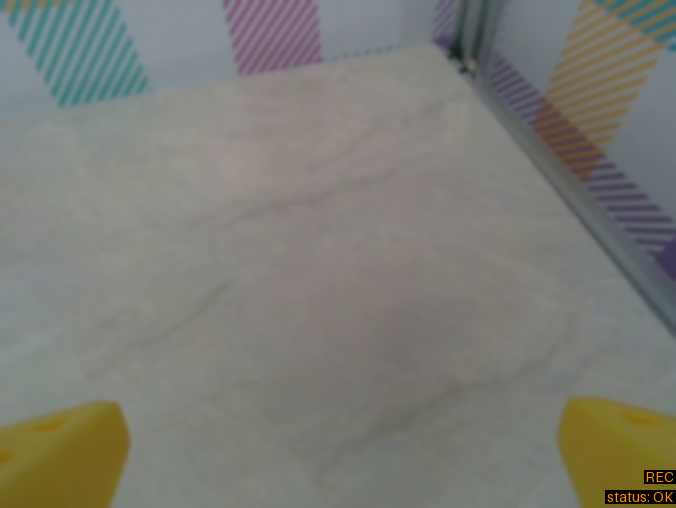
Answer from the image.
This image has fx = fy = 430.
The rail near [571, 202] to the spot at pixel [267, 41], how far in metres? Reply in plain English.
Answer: The Euclidean distance from the rail near [571, 202] to the spot at pixel [267, 41] measures 0.316m.
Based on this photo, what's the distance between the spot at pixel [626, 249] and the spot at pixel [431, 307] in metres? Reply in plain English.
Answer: In the real scene, the spot at pixel [626, 249] and the spot at pixel [431, 307] are separated by 0.192m, point to point.
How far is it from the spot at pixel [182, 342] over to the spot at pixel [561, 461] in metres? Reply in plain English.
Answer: The straight-line distance between the spot at pixel [182, 342] and the spot at pixel [561, 461] is 0.207m.
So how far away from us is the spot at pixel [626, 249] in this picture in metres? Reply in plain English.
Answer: From the look of it, the spot at pixel [626, 249] is 0.340m from the camera.
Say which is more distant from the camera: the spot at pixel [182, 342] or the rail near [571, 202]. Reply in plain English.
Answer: Ranking the spot at pixel [182, 342] and the rail near [571, 202] by depth, the farther comes out as the rail near [571, 202].
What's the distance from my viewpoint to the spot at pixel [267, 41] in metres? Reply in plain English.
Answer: The camera depth at the spot at pixel [267, 41] is 0.426m.
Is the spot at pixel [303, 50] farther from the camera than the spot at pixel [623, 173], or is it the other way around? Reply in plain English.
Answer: Of the spot at pixel [303, 50] and the spot at pixel [623, 173], the more remote from the camera is the spot at pixel [303, 50].
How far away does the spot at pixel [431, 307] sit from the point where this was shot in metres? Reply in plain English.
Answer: The camera is separated from the spot at pixel [431, 307] by 0.259m.
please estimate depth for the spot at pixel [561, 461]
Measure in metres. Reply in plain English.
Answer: The range from the camera to the spot at pixel [561, 461] is 0.205m.
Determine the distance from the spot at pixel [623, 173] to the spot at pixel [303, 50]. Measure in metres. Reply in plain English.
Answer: The direct distance between the spot at pixel [623, 173] and the spot at pixel [303, 50] works out to 0.316m.
